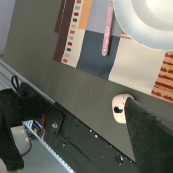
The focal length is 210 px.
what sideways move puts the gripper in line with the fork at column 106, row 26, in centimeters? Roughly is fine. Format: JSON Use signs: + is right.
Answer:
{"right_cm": 8}
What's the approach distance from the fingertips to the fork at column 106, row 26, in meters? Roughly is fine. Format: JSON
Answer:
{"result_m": 0.26}
